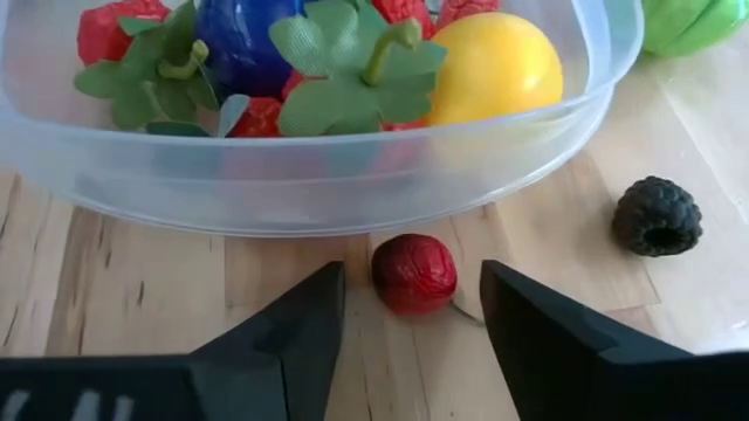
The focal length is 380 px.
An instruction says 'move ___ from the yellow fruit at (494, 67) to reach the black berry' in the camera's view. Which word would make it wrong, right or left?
left
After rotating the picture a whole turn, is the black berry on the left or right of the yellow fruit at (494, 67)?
right
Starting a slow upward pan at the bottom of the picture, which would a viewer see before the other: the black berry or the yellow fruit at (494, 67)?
the black berry
